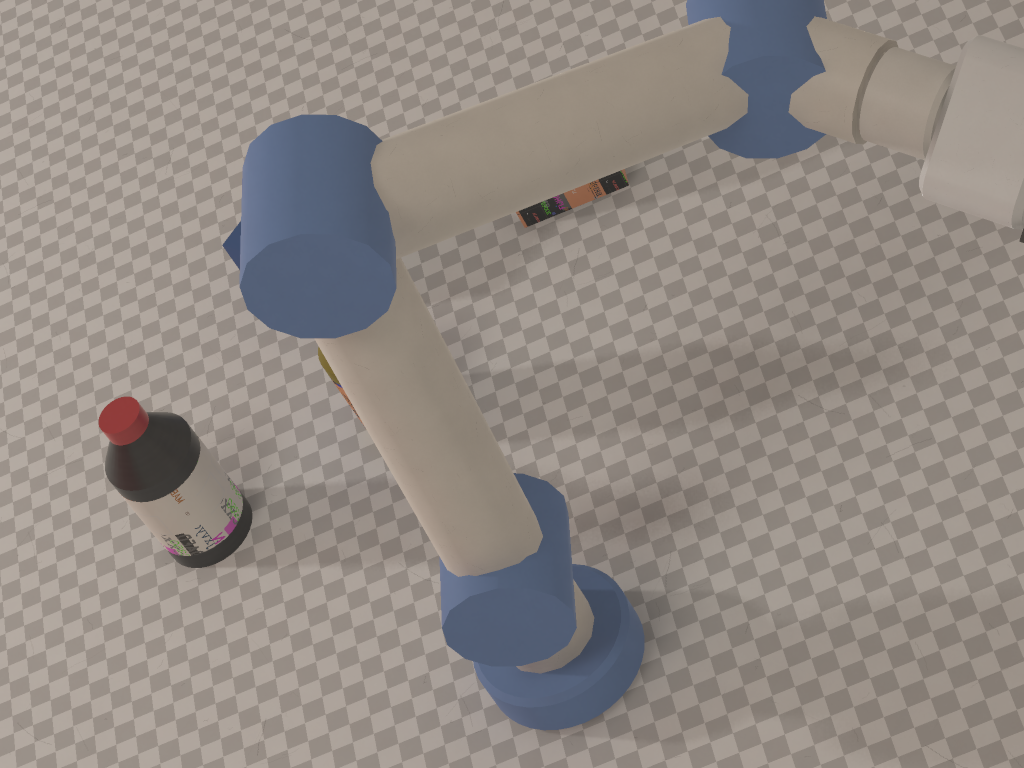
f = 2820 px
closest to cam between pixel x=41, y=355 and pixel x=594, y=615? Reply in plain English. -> Pixel x=594, y=615, it seems.
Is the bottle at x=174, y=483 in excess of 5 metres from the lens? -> No.
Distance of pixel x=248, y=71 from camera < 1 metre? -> No.
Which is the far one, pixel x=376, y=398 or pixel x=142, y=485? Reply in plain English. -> Pixel x=142, y=485 is the more distant one.
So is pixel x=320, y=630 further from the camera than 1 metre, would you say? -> Yes.
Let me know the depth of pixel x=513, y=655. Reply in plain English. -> Somewhere near 1.66 metres.
